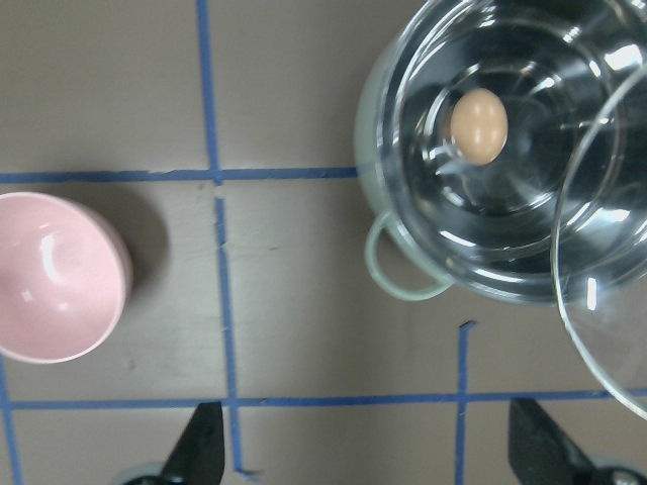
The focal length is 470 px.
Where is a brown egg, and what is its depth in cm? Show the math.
Pixel: (479, 118)
Opposite edges: (456, 103), (501, 148)
Size in the image = √((501 - 456)² + (148 - 103)²) = 64 px
Physical size ≈ 4.9 cm
Depth = focal length × physical size / size in the image = 470 × 4.9 / 64 = 36.0 cm
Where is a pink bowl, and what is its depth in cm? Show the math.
Pixel: (66, 270)
Opposite edges: (65, 200), (65, 360)
Size in the image = 360 - 200 = 160 px
Physical size ≈ 14.1 cm
Depth = focal length × physical size / size in the image = 470 × 14.1 / 160 = 41.4 cm
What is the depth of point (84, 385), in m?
0.484
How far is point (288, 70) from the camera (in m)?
0.426
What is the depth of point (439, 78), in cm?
37.9
